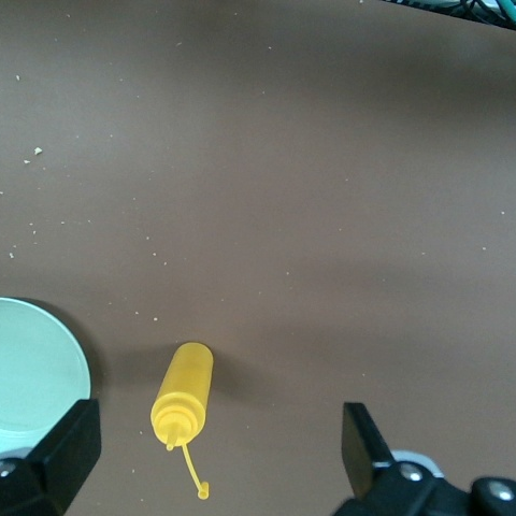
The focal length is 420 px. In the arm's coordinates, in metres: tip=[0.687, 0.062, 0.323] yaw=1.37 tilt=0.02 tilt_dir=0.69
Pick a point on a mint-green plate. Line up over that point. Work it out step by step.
Mint-green plate: at (0, 370)
Going straight down, the gripper lands at: (236, 275)
Offset right in the picture: about -0.284 m
Offset up in the picture: about -0.111 m
Picture right, in the arm's axes = (cos(yaw), sin(yaw)) = (cos(1.37), sin(1.37)) = (0.199, 0.980)
Picture up, in the arm's axes = (-sin(yaw), cos(yaw)) = (-0.980, 0.199)
Move = offset right * picture right + offset up * picture up = -0.284 * (0.199, 0.980) + (-0.111) * (-0.980, 0.199) = (0.052, -0.300) m
Goal = tip + move = (0.687, 0.062) + (0.052, -0.300) = (0.739, -0.238) m
Length of the move = sqrt(0.052^2 + (-0.300)^2) = 0.304 m
Lined up before moving (within 0.02 m)? 0.304 >= 0.02, so no
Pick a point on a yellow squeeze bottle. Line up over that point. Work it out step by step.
Yellow squeeze bottle: at (177, 414)
Going straight down, the gripper lands at: (236, 275)
Offset right in the picture: about -0.050 m
Offset up in the picture: about -0.096 m
Picture right, in the arm's axes = (cos(yaw), sin(yaw)) = (cos(1.37), sin(1.37)) = (0.199, 0.980)
Picture up, in the arm's axes = (-sin(yaw), cos(yaw)) = (-0.980, 0.199)
Move = offset right * picture right + offset up * picture up = -0.050 * (0.199, 0.980) + (-0.096) * (-0.980, 0.199) = (0.084, -0.068) m
Goal = tip + move = (0.687, 0.062) + (0.084, -0.068) = (0.771, -0.006) m
Length of the move = sqrt(0.084^2 + (-0.068)^2) = 0.108 m
Lined up before moving (within 0.02 m)? 0.108 >= 0.02, so no
